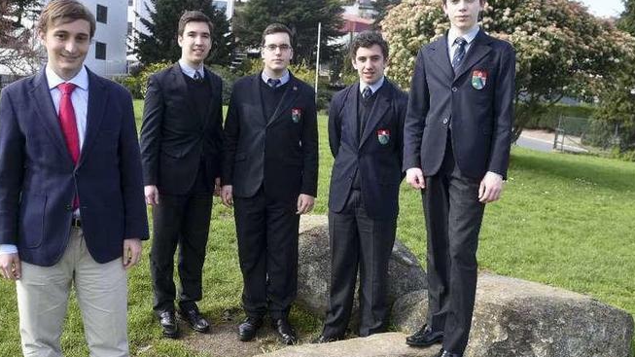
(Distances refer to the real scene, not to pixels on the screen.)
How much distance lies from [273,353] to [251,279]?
3.16 ft

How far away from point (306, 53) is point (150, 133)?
39.2 metres

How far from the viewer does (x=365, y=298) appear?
4.14 meters

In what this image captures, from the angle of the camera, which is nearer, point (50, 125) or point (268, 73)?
point (50, 125)

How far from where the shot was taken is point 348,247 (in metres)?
4.10

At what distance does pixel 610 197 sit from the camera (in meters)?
11.9

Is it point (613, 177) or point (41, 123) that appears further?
point (613, 177)

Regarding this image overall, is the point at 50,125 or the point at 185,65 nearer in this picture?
the point at 50,125

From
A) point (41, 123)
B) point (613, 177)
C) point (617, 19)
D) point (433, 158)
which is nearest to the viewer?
point (41, 123)

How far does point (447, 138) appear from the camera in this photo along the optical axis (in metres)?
3.35

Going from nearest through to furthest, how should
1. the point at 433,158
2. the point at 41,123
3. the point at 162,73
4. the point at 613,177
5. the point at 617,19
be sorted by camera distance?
the point at 41,123
the point at 433,158
the point at 162,73
the point at 613,177
the point at 617,19

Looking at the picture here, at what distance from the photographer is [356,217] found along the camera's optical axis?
4048 mm

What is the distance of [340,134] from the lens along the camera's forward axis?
4.22 meters

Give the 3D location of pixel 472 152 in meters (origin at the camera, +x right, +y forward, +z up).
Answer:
(0.80, 3.23, 0.14)

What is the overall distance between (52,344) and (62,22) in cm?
147

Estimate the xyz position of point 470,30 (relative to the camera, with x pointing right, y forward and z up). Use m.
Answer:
(0.81, 3.35, 0.79)

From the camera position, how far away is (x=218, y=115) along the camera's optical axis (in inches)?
168

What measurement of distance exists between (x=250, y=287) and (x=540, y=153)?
55.6 feet

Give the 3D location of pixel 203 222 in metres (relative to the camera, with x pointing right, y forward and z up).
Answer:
(-0.78, 4.26, -0.30)

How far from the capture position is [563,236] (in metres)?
8.28

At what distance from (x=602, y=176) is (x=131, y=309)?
13315 mm

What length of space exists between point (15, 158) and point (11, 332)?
1.94 meters

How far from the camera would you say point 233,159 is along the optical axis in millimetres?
4232
